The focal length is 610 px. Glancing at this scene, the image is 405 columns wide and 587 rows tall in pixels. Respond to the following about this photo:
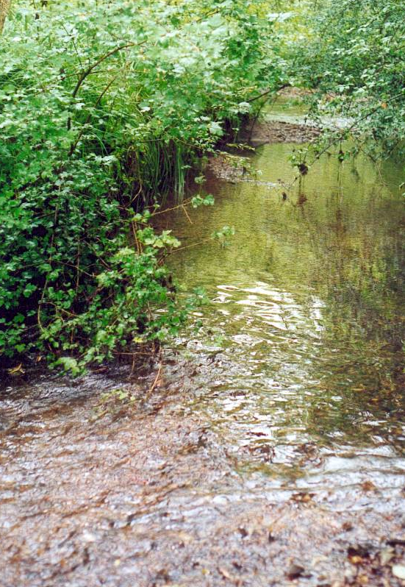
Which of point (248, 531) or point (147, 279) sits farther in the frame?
point (147, 279)

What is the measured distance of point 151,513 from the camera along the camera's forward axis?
294cm

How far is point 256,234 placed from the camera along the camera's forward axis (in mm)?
8330

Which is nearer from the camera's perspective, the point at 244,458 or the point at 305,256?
the point at 244,458

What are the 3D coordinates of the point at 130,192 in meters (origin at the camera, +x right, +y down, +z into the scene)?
(-0.74, -1.04, 6.26)

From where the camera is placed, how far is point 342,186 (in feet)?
39.0

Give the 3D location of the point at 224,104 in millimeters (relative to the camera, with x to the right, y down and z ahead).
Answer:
(210, -1793, 5774)

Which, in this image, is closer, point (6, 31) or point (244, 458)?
point (244, 458)

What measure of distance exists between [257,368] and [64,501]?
183 cm

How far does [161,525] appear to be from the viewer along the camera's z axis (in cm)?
286

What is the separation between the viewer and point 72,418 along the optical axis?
12.5ft

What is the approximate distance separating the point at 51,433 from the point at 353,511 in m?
1.77

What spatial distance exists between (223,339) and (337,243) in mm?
3537

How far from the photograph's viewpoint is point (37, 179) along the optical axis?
14.5 feet

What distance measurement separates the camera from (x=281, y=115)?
19.3 m

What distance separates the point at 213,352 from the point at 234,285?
164 cm

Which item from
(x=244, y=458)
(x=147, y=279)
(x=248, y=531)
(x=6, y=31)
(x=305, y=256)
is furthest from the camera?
(x=305, y=256)

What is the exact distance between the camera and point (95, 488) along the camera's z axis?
3142 mm

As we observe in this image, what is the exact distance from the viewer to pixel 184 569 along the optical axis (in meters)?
2.59

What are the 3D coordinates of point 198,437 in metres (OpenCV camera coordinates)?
(-0.02, 0.83, 3.58)

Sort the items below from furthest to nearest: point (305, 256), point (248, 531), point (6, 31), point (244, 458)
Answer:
point (305, 256)
point (6, 31)
point (244, 458)
point (248, 531)

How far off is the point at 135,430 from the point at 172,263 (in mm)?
3416

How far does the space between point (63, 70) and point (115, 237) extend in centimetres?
133
